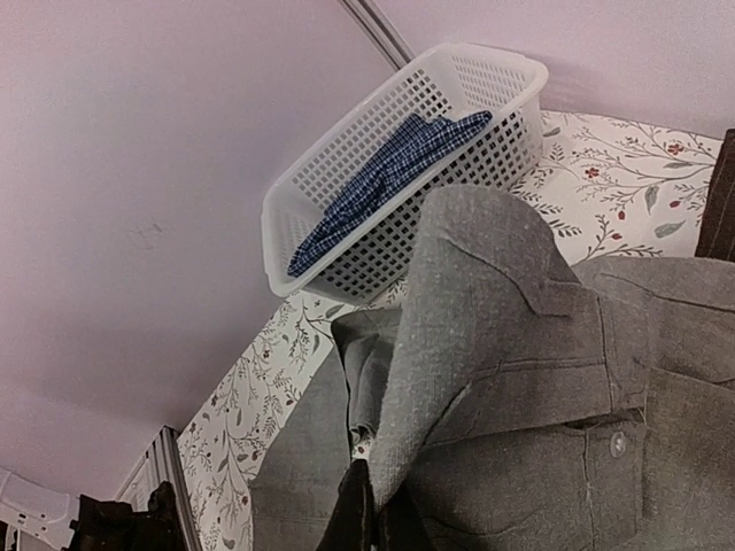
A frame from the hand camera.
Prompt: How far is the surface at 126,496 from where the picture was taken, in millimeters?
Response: The camera is 547 mm from the surface at 126,496.

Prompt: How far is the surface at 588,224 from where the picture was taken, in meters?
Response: Somewhere near 0.313 m.

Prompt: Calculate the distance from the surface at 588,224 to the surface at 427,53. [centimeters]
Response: I get 33.3 cm.

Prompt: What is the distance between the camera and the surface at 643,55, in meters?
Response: That's 0.268 m.

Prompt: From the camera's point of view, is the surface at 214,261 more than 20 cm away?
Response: Yes

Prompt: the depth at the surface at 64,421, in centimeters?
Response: Approximately 48.7 cm.

